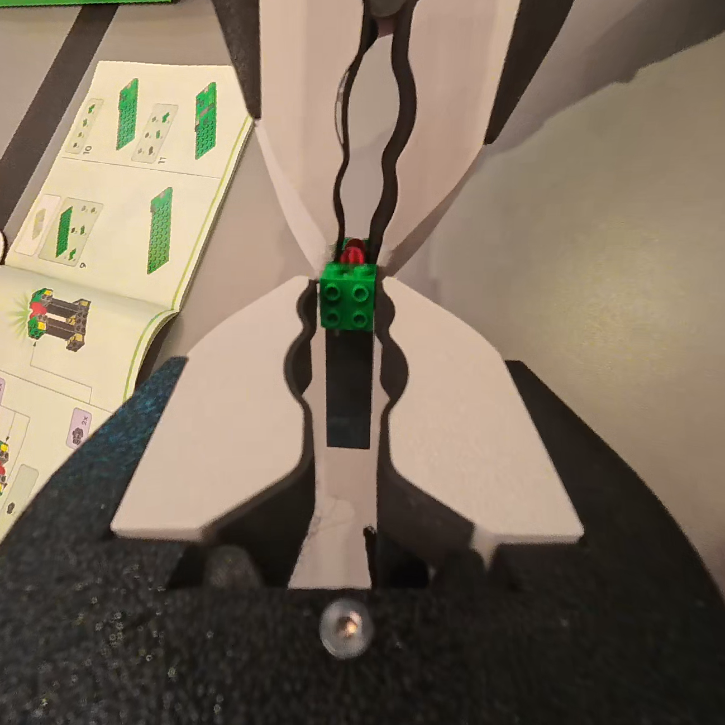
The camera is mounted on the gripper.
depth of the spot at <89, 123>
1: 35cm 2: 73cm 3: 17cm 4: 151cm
1
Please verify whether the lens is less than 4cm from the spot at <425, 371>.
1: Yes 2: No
2
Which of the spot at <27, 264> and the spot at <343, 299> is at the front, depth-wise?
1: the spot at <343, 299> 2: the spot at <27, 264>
1
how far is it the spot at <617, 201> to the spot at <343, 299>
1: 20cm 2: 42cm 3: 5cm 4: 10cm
1
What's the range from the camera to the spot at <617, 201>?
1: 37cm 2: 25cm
2
